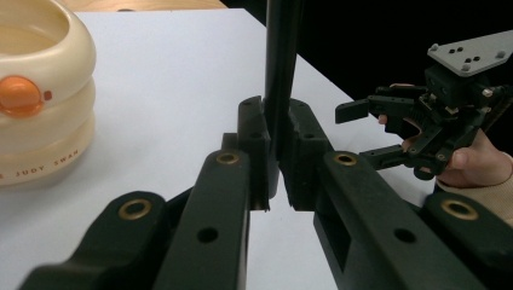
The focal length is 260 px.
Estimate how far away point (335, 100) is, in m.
0.467
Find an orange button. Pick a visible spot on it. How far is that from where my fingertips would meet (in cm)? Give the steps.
Where the fingertips would meet: pixel (268, 133), depth ~ 10.8 cm
Orange button: pixel (18, 94), depth ~ 12.6 cm
Ahead = object depth - fingertip depth = 12.6 - 10.8 = 1.8 cm
Right of the fingertips ~ -12.0 cm
Down from the fingertips ~ -2.0 cm
Straight-line distance = sqrt(ahead**2 + right**2 + down**2) = sqrt(1.8**2 + (-12.0)**2 + (-2.0)**2) = 12.3 cm
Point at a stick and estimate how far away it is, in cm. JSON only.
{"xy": [280, 73], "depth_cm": 8.7}
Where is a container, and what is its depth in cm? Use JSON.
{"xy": [36, 96], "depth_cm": 13.3}
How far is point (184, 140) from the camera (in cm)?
26.7
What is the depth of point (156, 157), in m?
0.241
